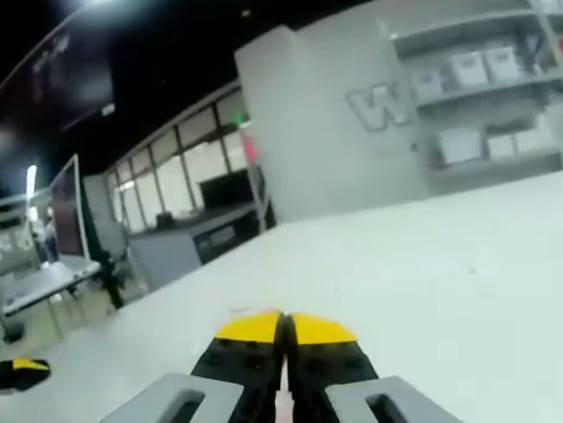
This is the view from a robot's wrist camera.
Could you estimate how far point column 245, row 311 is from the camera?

0.447m.

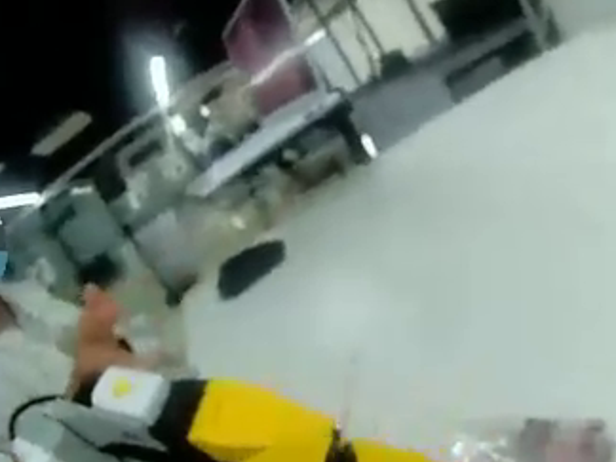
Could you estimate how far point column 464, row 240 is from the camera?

0.309m.

